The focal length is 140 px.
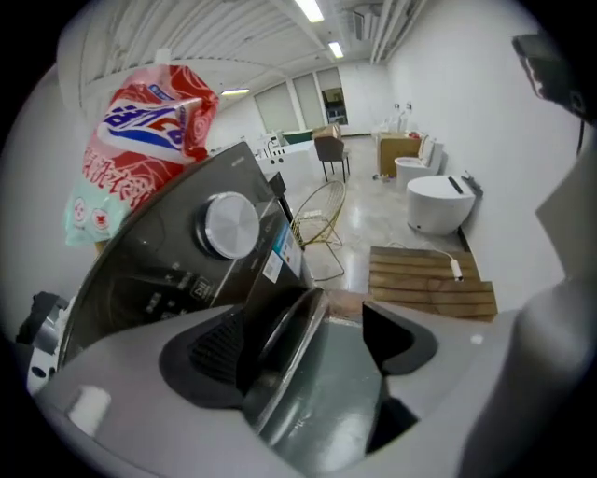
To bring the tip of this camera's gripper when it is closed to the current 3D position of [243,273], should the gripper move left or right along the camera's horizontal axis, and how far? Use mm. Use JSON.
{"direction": "left", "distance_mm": 73}

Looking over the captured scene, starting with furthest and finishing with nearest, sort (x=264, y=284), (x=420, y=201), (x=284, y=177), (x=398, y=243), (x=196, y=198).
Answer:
(x=284, y=177), (x=398, y=243), (x=420, y=201), (x=264, y=284), (x=196, y=198)

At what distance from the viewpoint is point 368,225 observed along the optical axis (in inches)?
56.70

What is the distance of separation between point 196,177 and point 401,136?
254.7 cm

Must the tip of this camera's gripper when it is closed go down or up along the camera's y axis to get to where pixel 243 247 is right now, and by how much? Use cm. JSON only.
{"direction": "up", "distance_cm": 4.2}

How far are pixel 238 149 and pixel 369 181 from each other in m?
2.328

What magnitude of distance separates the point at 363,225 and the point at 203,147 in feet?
5.057

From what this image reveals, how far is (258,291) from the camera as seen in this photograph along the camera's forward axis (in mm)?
166

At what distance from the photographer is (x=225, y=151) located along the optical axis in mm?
128

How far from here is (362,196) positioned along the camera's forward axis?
1.805 meters

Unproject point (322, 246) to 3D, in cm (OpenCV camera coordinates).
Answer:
(20.7, 10.0, 142.6)

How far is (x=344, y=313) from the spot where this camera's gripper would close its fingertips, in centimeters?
74.1

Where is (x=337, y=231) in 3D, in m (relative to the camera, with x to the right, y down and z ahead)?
(0.382, -0.047, 1.500)

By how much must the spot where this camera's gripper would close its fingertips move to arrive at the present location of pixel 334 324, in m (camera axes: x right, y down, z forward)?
(0.167, 0.426, 0.569)

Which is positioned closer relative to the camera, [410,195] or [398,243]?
[410,195]

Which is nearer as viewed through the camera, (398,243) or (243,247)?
(243,247)

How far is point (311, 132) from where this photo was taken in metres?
3.877

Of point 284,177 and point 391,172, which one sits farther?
point 284,177

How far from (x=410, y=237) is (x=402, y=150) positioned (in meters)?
1.373

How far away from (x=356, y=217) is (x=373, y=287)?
36.19 inches

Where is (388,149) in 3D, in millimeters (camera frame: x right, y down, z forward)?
(1272, -1277, 1685)

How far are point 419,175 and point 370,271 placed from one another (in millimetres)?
1441

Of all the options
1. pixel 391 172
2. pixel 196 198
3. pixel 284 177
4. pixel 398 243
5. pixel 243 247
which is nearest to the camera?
pixel 196 198

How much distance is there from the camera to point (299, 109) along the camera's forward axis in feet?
12.097

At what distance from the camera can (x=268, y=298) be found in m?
0.182

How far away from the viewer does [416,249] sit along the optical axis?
100.1 centimetres

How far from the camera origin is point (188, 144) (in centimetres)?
12.7
